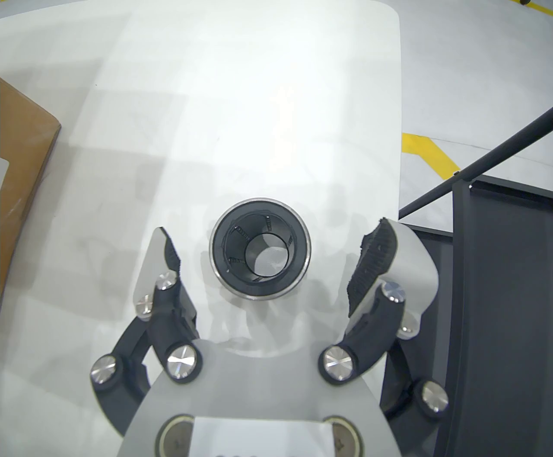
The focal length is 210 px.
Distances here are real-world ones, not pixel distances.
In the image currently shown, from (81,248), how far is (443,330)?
92.4cm

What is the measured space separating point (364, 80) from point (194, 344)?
25.7 centimetres

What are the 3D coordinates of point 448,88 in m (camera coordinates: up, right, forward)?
(0.634, 0.872, 0.905)

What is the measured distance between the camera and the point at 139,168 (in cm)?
19.4

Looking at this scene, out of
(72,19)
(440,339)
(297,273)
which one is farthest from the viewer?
(440,339)

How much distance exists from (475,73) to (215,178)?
1.509 metres

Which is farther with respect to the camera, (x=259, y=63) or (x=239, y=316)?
(x=259, y=63)

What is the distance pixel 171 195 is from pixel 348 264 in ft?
0.531

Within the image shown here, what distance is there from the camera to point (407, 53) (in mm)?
972

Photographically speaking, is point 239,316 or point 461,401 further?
point 461,401

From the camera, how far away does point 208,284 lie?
0.542ft

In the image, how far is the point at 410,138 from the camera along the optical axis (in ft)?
2.799

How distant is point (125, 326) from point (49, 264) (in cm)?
9.9

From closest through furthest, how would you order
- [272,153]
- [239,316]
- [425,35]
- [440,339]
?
[239,316] < [272,153] < [440,339] < [425,35]

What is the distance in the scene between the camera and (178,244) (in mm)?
174

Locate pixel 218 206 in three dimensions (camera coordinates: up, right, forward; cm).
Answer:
(1.3, -4.4, 18.0)

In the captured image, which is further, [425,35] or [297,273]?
[425,35]

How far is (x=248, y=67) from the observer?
0.696 ft

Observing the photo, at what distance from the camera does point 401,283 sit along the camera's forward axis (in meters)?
0.072

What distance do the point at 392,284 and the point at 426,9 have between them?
72.20 inches

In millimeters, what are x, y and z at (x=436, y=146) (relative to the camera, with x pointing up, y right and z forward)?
(319, 724, 836)

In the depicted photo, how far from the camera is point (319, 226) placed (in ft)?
0.557

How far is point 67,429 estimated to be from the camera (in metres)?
0.148
